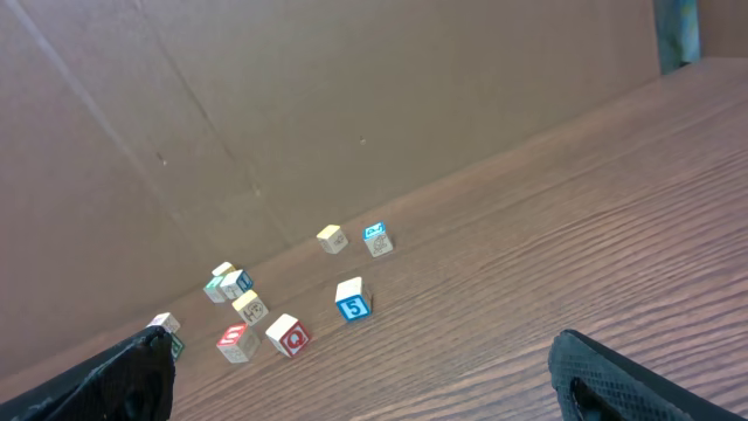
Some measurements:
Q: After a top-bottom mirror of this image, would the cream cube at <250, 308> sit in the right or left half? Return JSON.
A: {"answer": "left"}
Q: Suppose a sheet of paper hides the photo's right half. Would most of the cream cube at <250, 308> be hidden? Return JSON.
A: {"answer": "no"}
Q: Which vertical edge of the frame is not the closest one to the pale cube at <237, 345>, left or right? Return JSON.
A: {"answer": "right"}
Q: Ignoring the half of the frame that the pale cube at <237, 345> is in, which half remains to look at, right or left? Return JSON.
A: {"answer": "right"}
